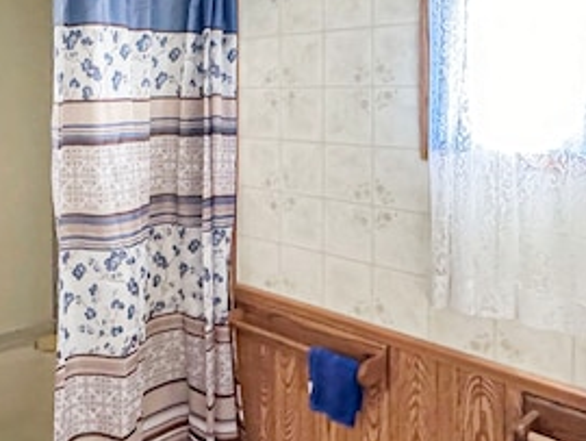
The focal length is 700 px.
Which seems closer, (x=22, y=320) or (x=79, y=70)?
(x=79, y=70)

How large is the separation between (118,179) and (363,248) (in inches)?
28.0

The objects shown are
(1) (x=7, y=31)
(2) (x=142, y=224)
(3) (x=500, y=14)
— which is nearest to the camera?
(3) (x=500, y=14)

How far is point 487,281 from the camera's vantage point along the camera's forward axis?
68.1 inches

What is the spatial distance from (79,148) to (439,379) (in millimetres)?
1127

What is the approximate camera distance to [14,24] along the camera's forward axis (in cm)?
287

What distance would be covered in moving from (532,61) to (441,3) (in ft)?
0.89

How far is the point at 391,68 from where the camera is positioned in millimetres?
1907

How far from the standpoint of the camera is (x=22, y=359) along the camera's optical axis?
9.36 ft

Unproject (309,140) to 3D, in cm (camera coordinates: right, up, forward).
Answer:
(4, 23, 211)

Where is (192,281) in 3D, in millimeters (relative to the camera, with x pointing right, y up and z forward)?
(-336, -201, 2270)

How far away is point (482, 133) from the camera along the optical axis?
171cm

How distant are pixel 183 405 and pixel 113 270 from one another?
0.61 metres

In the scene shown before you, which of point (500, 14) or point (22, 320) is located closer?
point (500, 14)

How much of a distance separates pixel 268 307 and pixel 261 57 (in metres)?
0.78

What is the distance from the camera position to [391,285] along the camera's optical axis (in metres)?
1.95

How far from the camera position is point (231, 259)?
2.35 metres

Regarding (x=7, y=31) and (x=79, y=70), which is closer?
(x=79, y=70)

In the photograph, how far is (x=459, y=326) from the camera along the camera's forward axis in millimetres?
1827

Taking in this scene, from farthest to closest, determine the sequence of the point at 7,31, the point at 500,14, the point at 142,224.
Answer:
1. the point at 7,31
2. the point at 142,224
3. the point at 500,14

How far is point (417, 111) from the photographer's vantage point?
1860 mm

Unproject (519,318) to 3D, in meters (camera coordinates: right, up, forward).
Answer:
(0.50, -0.23, 1.70)

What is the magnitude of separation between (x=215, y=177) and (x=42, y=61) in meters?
1.25
